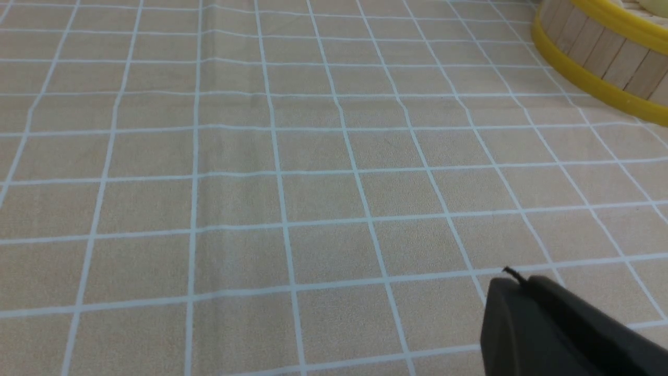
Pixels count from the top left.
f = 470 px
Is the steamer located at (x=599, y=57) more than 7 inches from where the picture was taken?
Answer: yes
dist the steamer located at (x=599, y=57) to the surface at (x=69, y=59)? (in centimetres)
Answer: ~39.6 centimetres
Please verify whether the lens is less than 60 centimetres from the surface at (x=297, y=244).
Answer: yes
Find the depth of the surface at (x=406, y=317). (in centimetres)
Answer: ~22.7 centimetres
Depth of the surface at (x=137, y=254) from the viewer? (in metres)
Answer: ~0.229 metres
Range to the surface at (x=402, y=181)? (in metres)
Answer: ~0.292 metres
